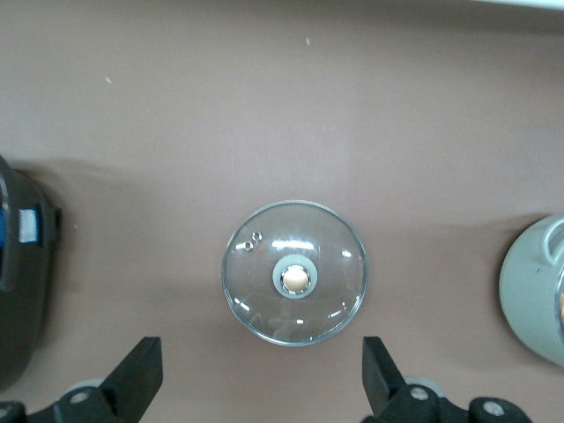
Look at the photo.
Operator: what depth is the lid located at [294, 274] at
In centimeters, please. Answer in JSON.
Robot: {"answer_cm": 55.6}
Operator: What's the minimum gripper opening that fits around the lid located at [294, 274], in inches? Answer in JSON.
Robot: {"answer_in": 9.4}
